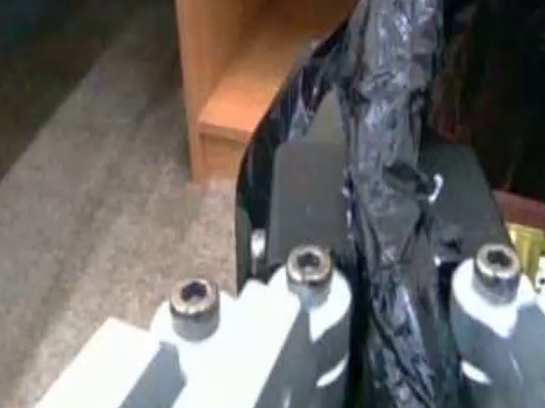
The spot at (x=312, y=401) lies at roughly 94 millimeters from the camera.
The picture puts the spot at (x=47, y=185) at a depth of 698 millimeters.
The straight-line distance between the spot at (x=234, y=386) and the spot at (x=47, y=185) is 676 millimeters.
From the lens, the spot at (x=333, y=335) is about 92 millimeters away.
